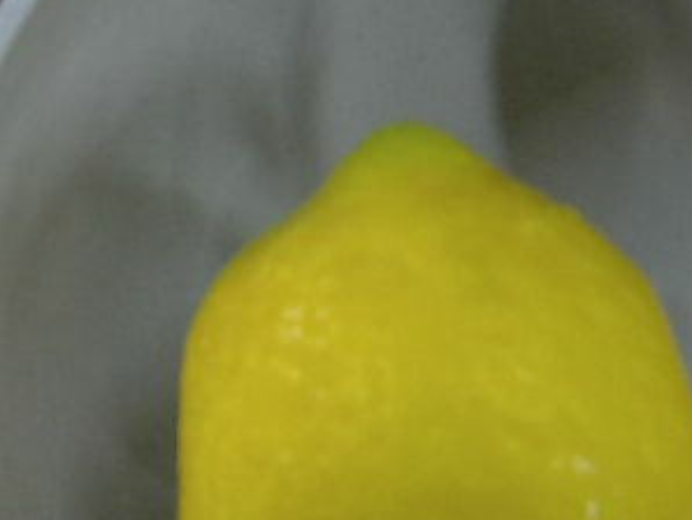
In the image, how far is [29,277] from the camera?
0.658 feet

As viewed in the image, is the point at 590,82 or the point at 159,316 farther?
the point at 159,316

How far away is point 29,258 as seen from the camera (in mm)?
199

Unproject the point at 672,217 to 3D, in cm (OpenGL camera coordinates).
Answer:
(5.6, 0.7, -18.4)

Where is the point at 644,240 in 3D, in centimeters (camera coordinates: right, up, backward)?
(5.1, 0.3, -18.6)

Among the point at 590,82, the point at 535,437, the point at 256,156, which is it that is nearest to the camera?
the point at 535,437

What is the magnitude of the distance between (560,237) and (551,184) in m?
0.045

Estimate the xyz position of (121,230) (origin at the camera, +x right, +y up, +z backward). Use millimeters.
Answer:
(-42, 6, -205)

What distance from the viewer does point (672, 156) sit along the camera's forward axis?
182mm

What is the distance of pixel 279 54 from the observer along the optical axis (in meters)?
0.198

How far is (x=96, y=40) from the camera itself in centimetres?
19.0

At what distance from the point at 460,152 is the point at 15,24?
0.085 metres

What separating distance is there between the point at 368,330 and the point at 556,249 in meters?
0.027

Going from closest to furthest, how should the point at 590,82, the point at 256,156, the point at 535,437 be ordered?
the point at 535,437
the point at 590,82
the point at 256,156

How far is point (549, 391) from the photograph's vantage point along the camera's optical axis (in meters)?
0.132

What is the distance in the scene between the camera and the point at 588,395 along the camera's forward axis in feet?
0.436

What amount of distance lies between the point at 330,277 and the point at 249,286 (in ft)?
0.038

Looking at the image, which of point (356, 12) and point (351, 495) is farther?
point (356, 12)

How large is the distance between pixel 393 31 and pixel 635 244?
5.8 cm

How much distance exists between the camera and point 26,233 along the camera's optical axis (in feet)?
0.650

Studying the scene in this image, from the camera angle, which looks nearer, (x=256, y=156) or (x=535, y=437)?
(x=535, y=437)

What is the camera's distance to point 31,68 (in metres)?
0.188

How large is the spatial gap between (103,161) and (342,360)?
85 millimetres
